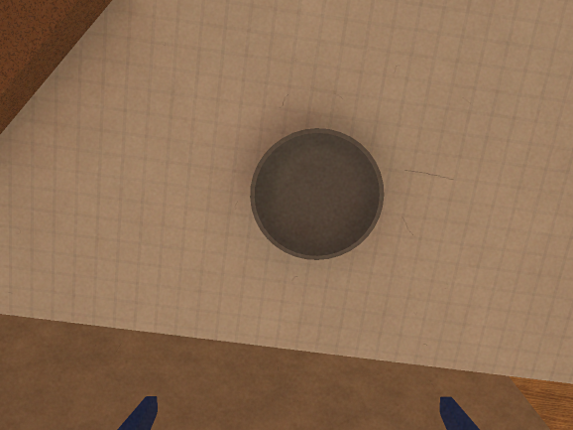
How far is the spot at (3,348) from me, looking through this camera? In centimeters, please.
~83.8 centimeters
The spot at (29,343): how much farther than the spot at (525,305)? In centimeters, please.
~50.1 centimeters
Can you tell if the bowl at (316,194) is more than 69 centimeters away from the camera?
no
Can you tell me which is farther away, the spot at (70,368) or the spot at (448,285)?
the spot at (70,368)
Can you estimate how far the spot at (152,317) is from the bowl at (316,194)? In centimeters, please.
~15.7 centimeters
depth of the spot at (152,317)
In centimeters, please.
~36.8 centimeters
